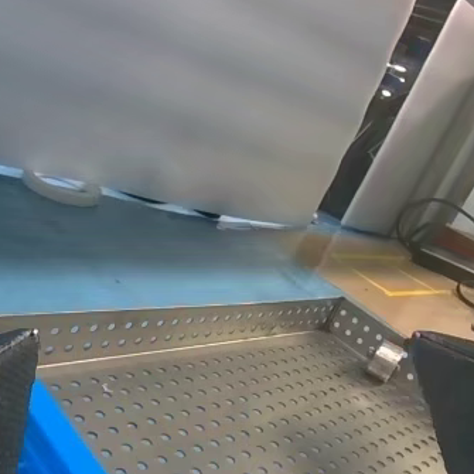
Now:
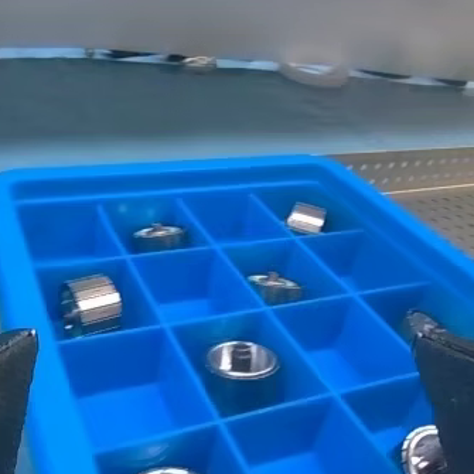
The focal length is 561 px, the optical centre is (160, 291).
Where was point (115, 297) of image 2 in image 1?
out of view
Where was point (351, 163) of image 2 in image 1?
[56, 326]
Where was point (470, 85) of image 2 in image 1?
[223, 219]
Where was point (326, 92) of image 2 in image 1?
[70, 211]
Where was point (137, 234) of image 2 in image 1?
out of view
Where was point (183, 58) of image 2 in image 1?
out of view
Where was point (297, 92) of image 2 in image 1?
[37, 208]
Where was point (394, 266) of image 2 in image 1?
out of view
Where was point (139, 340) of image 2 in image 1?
out of view
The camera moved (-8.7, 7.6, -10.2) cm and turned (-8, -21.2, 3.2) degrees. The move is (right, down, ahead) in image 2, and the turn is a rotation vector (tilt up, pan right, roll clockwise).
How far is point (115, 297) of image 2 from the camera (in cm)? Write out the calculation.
Match in image 1: out of view, so can't triangulate
Depth by eye ≈ 26.5 cm
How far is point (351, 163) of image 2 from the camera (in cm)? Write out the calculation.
Match in image 1: (56, 326)
Lens distortion: small
Without the rotation = (56, 326) rotated by (8, 21.2, -3.2) degrees = (266, 247)
Shift in x = 266 - 351 = -85 px
Pixels from centre = 266 - 160 = 106 px
Depth = (focal length × move right - pixels from centre × move ahead) / shift = (561 × (-8.7) - 106 × (-10.2)) / (-85) = (-4880.7 - (-1081.2)) / (-85) = -3799.5 / (-85) = 44.7 cm
